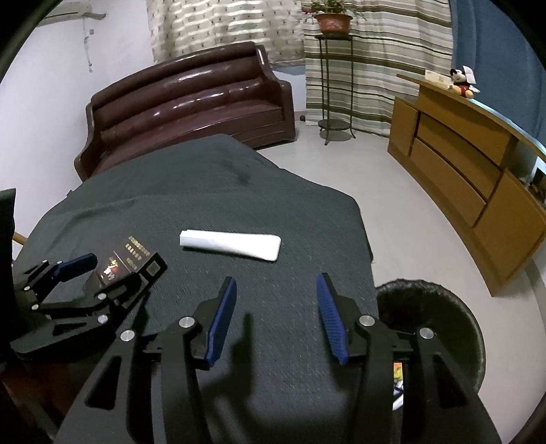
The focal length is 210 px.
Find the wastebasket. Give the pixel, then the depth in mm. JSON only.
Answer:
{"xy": [440, 328], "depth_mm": 227}

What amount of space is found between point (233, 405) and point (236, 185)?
9.25 inches

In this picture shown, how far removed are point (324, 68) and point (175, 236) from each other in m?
1.914

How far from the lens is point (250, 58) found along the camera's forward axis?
147.3 cm

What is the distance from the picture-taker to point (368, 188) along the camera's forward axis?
3.780 feet

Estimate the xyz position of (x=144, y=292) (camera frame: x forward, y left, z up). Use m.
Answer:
(0.146, 0.112, -0.053)

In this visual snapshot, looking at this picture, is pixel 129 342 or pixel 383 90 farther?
pixel 383 90

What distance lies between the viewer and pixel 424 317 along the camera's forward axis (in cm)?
25.0

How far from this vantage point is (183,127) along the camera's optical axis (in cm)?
134.6

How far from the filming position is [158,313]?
14.0 cm

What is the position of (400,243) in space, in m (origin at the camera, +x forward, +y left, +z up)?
(0.859, -0.585, -0.064)

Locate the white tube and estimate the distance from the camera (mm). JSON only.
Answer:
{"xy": [232, 244], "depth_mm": 170}

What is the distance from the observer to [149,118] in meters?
1.411

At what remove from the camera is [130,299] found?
0.406 feet

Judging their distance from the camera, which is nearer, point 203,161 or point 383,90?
point 203,161

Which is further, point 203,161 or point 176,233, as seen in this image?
point 203,161

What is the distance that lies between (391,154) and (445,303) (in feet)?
4.936

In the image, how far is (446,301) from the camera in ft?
0.710

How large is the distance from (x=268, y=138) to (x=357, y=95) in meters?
0.909
